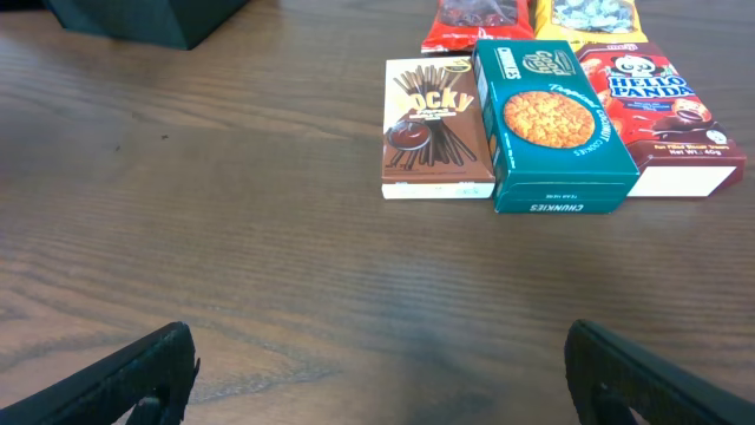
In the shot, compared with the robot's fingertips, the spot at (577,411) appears lower.
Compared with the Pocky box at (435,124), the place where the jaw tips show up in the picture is lower.
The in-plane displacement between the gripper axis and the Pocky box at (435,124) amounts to 4.4 centimeters to the right and 1.2 centimeters up.
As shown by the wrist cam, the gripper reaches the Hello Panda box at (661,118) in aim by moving up.
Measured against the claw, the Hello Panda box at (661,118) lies right.
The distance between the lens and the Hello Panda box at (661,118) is 25.8 centimeters.
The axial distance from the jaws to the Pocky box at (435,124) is 21.0 centimeters.
